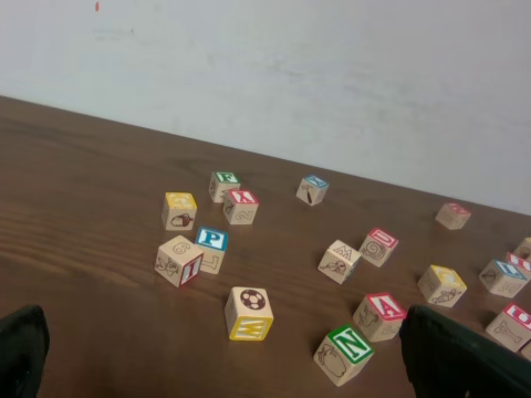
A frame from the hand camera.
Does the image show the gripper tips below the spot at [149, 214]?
Yes.
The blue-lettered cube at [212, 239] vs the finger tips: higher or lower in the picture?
Higher.
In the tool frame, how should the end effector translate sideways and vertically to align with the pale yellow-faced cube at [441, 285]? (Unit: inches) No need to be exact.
9 in right, 7 in down.
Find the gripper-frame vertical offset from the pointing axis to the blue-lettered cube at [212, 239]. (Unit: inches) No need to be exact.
4 in down.
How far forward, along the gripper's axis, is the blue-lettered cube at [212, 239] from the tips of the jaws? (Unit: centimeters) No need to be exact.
22 cm.
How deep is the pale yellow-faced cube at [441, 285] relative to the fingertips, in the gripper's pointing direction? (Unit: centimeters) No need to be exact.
22 cm.
